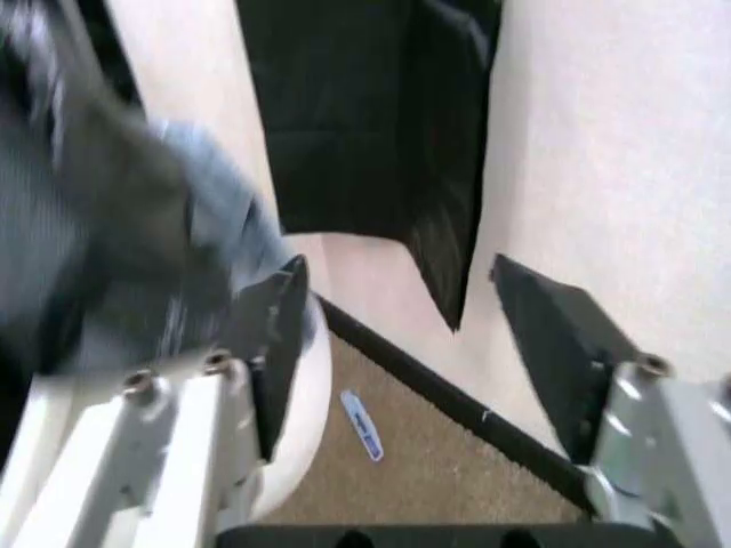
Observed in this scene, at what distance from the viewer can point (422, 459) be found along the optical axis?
1.782 feet

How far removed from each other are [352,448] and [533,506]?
0.258 meters

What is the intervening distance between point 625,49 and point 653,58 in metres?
0.018

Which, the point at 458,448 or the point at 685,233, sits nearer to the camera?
the point at 685,233

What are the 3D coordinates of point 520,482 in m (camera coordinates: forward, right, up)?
(0.509, 0.220, -0.213)

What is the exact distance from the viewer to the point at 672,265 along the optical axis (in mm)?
298

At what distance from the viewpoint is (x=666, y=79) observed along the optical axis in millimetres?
251

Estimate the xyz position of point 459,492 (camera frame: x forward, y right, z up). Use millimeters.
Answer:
(511, 136, -224)

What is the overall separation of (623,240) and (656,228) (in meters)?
0.024

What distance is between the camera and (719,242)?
27.3 cm

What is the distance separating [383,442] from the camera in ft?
1.853

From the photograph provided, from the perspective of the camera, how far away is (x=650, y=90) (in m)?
0.258

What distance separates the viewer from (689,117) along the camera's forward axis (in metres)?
0.252

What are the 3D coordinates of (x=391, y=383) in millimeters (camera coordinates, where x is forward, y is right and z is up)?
(624, 50, -134)

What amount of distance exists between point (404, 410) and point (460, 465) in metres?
0.104

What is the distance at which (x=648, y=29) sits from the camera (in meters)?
0.245

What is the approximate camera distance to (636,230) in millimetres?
303

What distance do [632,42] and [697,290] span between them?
160 millimetres

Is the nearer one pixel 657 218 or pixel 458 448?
pixel 657 218
